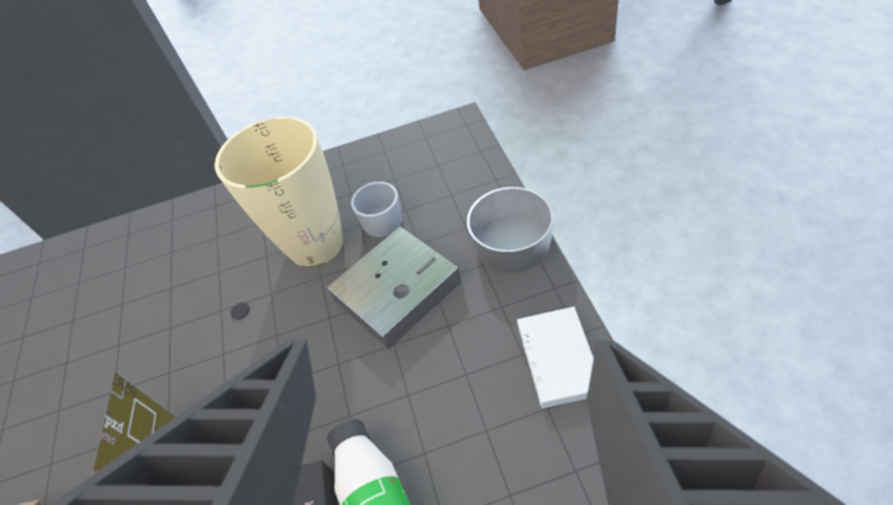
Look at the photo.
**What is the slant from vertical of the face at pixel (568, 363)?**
90 deg

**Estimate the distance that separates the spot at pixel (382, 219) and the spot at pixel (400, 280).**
8 centimetres

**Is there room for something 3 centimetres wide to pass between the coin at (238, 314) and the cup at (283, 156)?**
yes

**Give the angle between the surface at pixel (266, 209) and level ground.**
86 deg

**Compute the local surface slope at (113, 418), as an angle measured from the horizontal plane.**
90 deg

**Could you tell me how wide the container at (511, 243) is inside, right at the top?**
8 centimetres

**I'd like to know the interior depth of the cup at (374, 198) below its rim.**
3 centimetres

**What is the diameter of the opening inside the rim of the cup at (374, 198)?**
4 centimetres

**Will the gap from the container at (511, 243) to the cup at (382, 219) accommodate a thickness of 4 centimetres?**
yes

